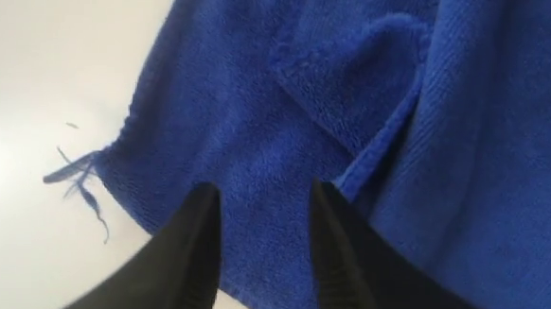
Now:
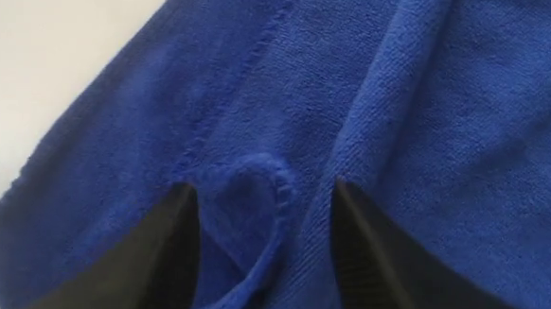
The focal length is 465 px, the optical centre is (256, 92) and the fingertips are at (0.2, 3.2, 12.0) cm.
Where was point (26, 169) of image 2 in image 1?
[134, 106]
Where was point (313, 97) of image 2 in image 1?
out of view
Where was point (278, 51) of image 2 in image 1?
out of view
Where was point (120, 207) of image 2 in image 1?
[225, 124]
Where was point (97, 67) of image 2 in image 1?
[167, 3]
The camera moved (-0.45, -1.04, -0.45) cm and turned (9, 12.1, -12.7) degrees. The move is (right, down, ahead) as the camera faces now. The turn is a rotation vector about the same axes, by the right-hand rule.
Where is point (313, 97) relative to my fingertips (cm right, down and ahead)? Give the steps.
Same point in image 1: out of view, so can't triangulate
Depth by eye: about 17.7 cm
Right of the camera = (x - centre x) * depth / focal length = (313 - 256) * 17.7 / 465 = 2.2 cm
Down from the camera = (y - centre y) * depth / focal length = (97 - 92) * 17.7 / 465 = 0.2 cm
From the fingertips = (right, down, depth) - fingertips = (2.2, 0.2, 17.7) - (0.2, 3.2, 12.0) = (2.0, -3.0, 5.7) cm
Would closing now pinch that exact spot? no
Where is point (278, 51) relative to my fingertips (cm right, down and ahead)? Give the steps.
Same point in image 1: out of view, so can't triangulate
Depth by eye: about 18.1 cm
Right of the camera = (x - centre x) * depth / focal length = (278 - 256) * 18.1 / 465 = 0.9 cm
Down from the camera = (y - centre y) * depth / focal length = (51 - 92) * 18.1 / 465 = -1.6 cm
From the fingertips = (right, down, depth) - fingertips = (0.9, -1.6, 18.1) - (0.2, 3.2, 12.0) = (0.7, -4.8, 6.1) cm
Would closing now pinch that exact spot? no
